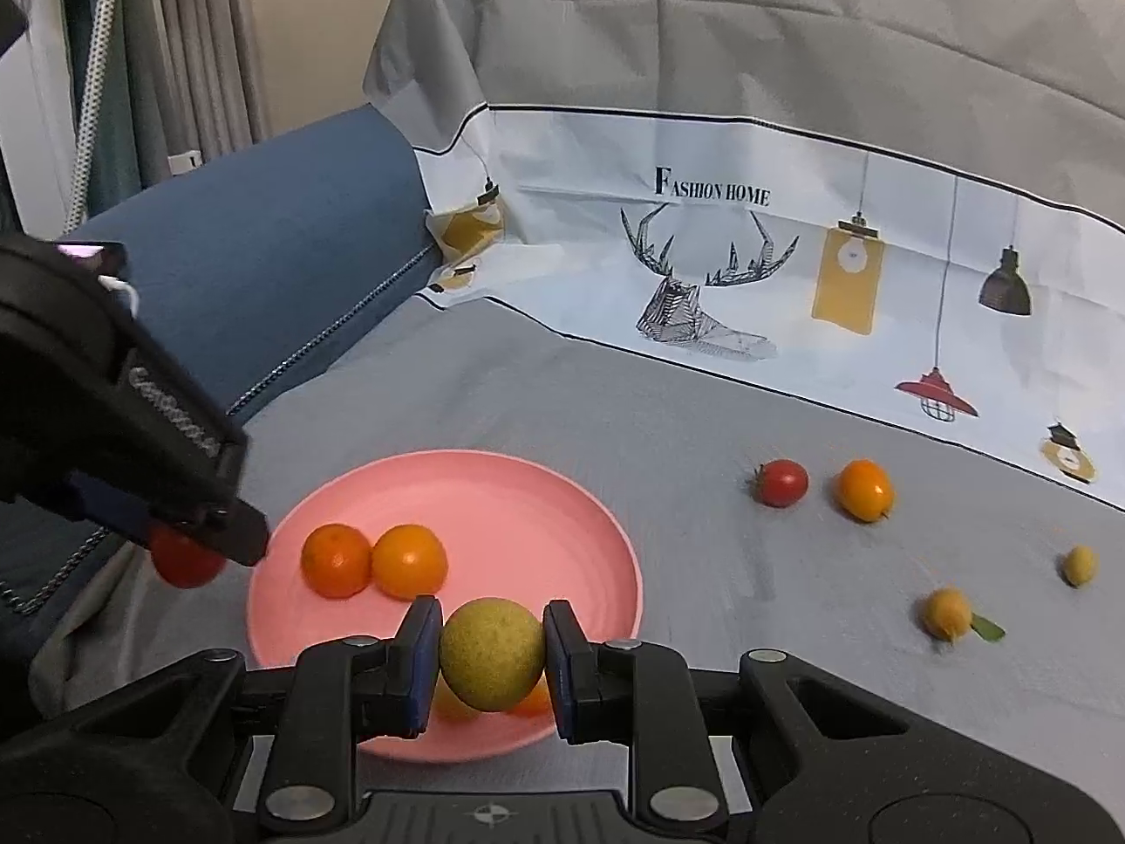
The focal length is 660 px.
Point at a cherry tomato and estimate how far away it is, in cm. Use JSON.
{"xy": [780, 482], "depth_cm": 38.2}
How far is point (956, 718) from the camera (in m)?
0.258
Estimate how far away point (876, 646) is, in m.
0.302
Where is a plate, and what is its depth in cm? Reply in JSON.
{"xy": [500, 486], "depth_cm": 39.0}
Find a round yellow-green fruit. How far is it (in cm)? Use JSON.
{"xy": [492, 653], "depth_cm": 12.1}
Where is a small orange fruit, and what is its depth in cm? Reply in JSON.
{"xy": [862, 489], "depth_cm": 36.4}
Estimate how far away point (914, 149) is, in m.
0.473
